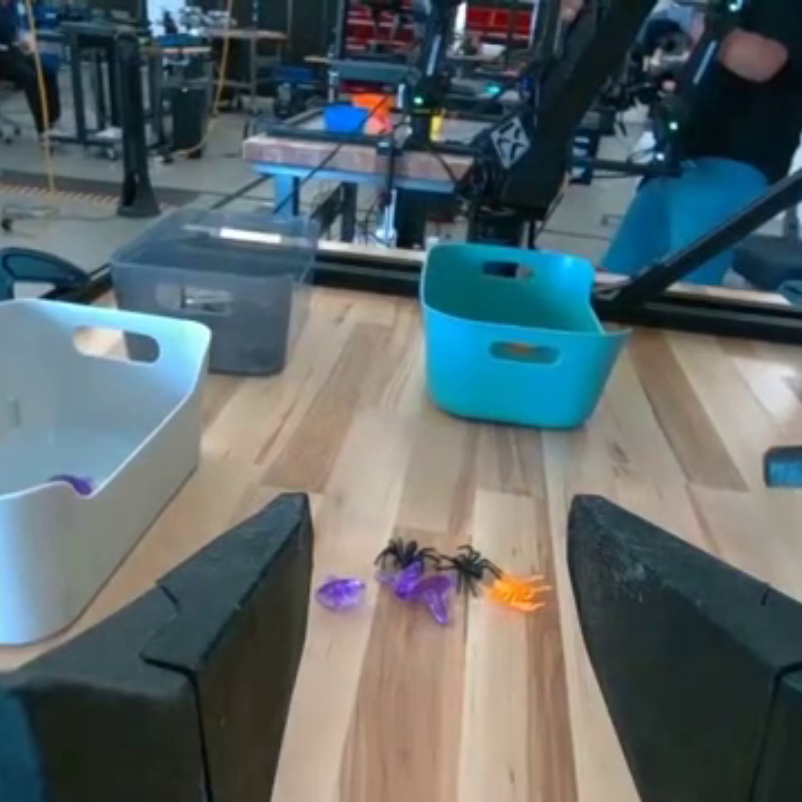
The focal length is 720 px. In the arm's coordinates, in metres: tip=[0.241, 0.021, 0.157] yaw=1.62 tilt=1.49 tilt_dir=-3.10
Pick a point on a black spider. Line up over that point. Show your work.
Black spider: at (468, 564)
Spot straight below the gripper: below the image
Offset right in the image: about 0.046 m
Offset up in the image: about 0.212 m
Image right, in the arm's axes = (cos(yaw), sin(yaw)) = (cos(1.62), sin(1.62)) = (-0.049, 0.999)
Image up, in the arm's axes = (-sin(yaw), cos(yaw)) = (-0.999, -0.049)
Move = offset right * image right + offset up * image up = 0.046 * (-0.049, 0.999) + 0.212 * (-0.999, -0.049) = (-0.214, 0.036) m
Target = tip + move = (0.241, 0.021) + (-0.214, 0.036) = (0.027, 0.057) m
Distance to move = sqrt((-0.214)^2 + 0.036^2) = 0.217 m
Lined up already (within 0.02 m)? 0.217 >= 0.02, so no
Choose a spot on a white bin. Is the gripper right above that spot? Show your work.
White bin: at (23, 544)
Spot straight below the gripper: below the image
Offset right in the image: about -0.141 m
Offset up in the image: about 0.138 m
Image right, in the arm's axes = (cos(yaw), sin(yaw)) = (cos(1.62), sin(1.62)) = (-0.049, 0.999)
Image up, in the arm's axes = (-sin(yaw), cos(yaw)) = (-0.999, -0.049)
Move = offset right * image right + offset up * image up = -0.141 * (-0.049, 0.999) + 0.138 * (-0.999, -0.049) = (-0.131, -0.148) m
Target = tip + move = (0.241, 0.021) + (-0.131, -0.148) = (0.110, -0.127) m
Distance to move = sqrt((-0.131)^2 + (-0.148)^2) = 0.198 m
Lined up (within 0.02 m)? 0.198 >= 0.02, so no
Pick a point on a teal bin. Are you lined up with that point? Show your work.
Teal bin: at (522, 348)
Spot straight below the gripper: below the image
Offset right in the image: about 0.095 m
Offset up in the image: about 0.382 m
Image right, in the arm's axes = (cos(yaw), sin(yaw)) = (cos(1.62), sin(1.62)) = (-0.049, 0.999)
Image up, in the arm's axes = (-sin(yaw), cos(yaw)) = (-0.999, -0.049)
Move = offset right * image right + offset up * image up = 0.095 * (-0.049, 0.999) + 0.382 * (-0.999, -0.049) = (-0.386, 0.076) m
Target = tip + move = (0.241, 0.021) + (-0.386, 0.076) = (-0.145, 0.097) m
Distance to move = sqrt((-0.386)^2 + 0.076^2) = 0.393 m
Lined up (within 0.02 m)? 0.393 >= 0.02, so no
